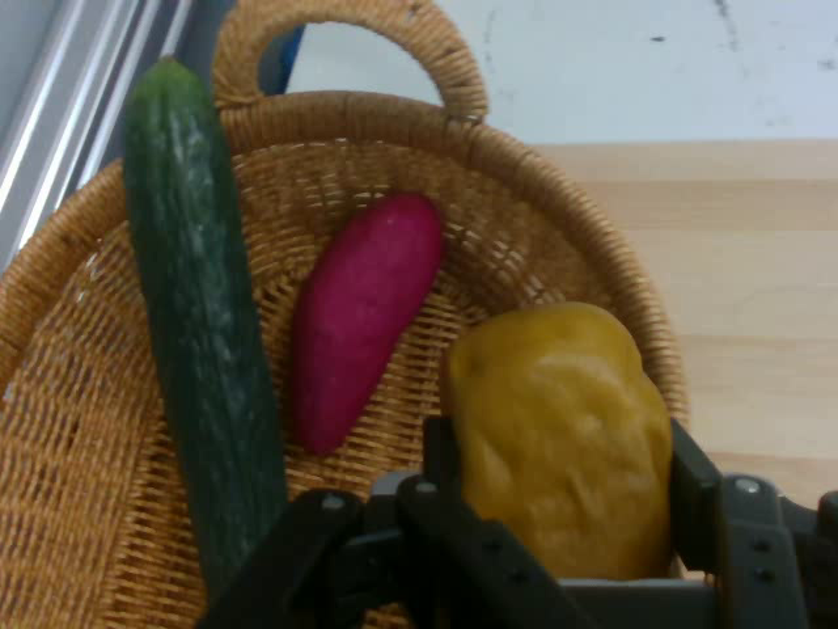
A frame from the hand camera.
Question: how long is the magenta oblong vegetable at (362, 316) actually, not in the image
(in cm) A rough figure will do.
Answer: 10 cm

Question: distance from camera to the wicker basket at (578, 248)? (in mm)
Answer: 284 mm

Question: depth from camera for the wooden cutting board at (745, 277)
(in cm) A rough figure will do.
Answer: 33 cm

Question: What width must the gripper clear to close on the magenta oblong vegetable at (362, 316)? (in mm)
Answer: 44 mm

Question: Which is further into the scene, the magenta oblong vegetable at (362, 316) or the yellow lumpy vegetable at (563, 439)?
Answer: the magenta oblong vegetable

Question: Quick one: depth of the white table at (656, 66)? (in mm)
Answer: 382 mm

